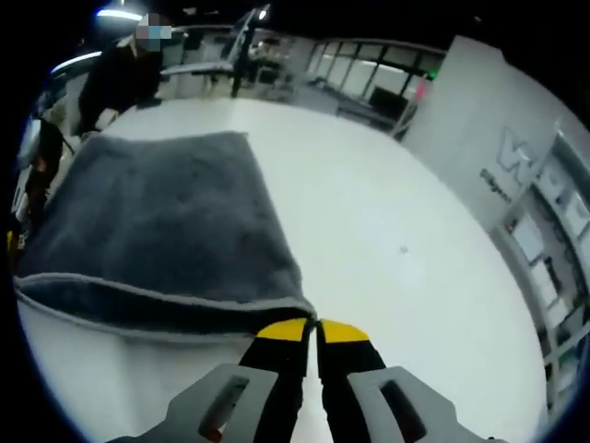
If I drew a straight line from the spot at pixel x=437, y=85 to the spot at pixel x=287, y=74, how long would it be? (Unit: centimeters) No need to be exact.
Roughly 370 cm.
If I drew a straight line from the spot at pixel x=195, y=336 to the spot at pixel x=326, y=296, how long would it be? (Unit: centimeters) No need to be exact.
Roughly 12 cm.
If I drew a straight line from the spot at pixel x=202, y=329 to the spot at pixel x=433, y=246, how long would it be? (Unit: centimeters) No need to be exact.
Roughly 35 cm.
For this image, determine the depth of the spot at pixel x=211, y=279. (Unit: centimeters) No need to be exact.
Roughly 13 cm.
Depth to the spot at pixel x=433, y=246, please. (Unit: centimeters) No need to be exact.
Roughly 29 cm.
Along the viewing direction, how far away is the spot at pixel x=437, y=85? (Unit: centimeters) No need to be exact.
Roughly 157 cm.
